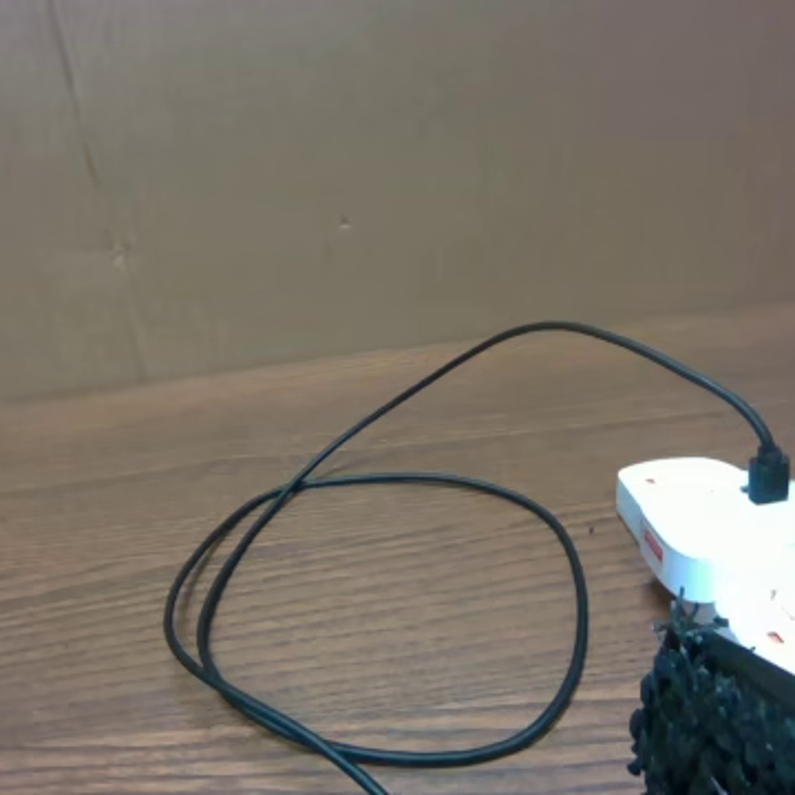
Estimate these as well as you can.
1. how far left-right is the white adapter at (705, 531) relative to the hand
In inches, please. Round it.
right by 6 inches
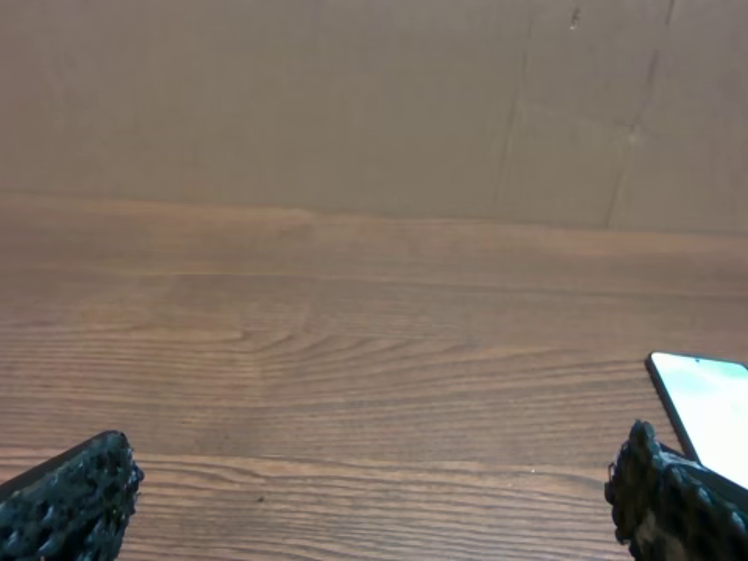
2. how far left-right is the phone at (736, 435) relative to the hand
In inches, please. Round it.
right by 9 inches
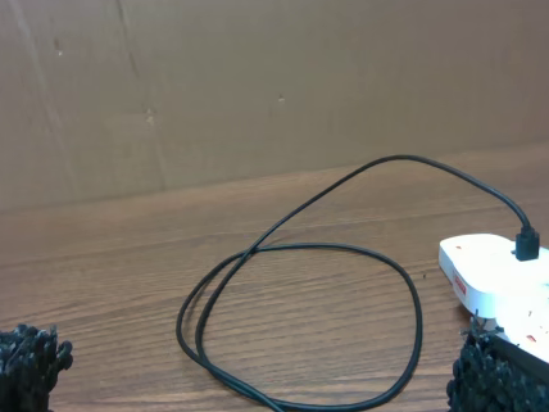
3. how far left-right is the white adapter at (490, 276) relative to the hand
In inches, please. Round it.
right by 6 inches
